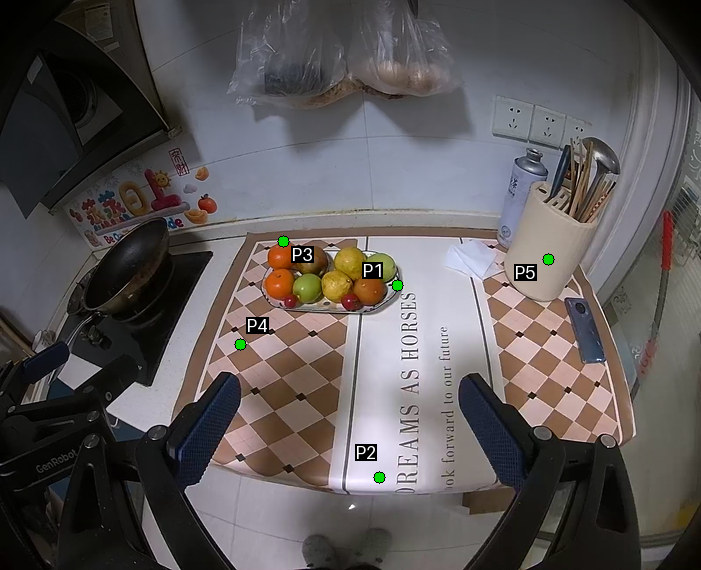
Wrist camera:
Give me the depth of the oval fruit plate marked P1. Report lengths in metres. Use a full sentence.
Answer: From the viewpoint of this photo, the oval fruit plate marked P1 is 0.501 m away.
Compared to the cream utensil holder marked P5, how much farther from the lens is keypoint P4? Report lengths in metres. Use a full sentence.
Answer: From the viewpoint, keypoint P4 is farther than the cream utensil holder marked P5 by approximately 0.097 m.
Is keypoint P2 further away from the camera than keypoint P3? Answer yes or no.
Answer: no
